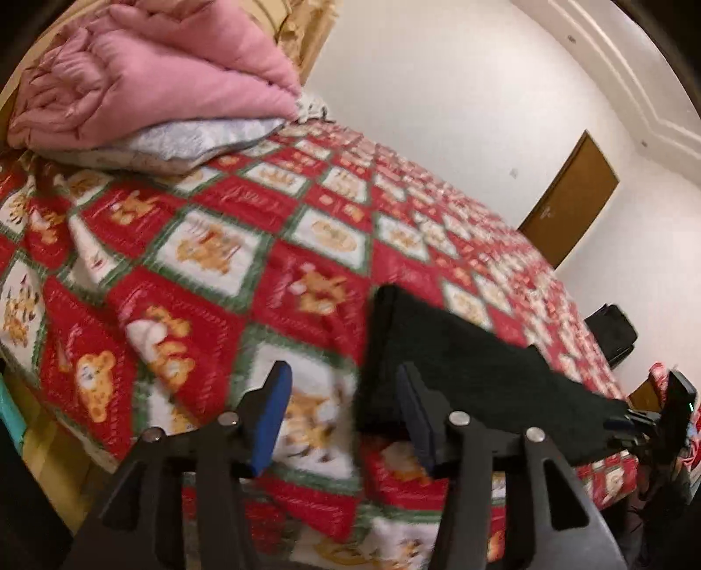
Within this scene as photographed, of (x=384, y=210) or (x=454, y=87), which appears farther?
(x=454, y=87)

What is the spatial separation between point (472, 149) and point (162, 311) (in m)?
2.580

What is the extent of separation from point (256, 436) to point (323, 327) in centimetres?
12.8

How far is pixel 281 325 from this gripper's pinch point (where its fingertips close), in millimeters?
68

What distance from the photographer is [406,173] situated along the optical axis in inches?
33.92

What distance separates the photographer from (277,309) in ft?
0.615

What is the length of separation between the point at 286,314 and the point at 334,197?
9.29 inches

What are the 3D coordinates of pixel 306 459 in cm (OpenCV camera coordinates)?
(-2.1, 9.4, 13.7)

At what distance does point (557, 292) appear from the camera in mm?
860

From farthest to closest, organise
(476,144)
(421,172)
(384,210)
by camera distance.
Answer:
(476,144)
(421,172)
(384,210)

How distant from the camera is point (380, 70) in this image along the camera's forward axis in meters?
1.557

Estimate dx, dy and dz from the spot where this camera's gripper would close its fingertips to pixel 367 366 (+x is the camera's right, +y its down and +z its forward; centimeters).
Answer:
(1.8, 1.3, 5.5)

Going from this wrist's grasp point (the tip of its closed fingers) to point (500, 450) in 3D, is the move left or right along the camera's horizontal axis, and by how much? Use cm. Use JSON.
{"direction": "right", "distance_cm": 4.9}

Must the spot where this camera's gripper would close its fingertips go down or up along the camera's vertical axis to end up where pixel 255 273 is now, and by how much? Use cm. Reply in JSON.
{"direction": "up", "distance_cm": 5.4}

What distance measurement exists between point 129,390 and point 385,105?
7.798ft

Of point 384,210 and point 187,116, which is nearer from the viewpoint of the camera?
point 187,116

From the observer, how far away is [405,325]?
20.8 cm

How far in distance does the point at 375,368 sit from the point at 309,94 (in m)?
1.074

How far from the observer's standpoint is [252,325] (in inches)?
6.76

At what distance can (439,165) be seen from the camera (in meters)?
2.072

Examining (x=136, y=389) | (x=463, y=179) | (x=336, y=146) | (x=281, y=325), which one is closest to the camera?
(x=136, y=389)

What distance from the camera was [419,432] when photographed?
80mm

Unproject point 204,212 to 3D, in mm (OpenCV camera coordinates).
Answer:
(-127, -80, 215)

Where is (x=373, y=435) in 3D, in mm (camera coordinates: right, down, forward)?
(21, 91, 163)

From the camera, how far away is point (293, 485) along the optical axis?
125 mm

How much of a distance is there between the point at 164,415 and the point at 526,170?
2.966 metres

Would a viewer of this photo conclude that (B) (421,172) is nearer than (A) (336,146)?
No
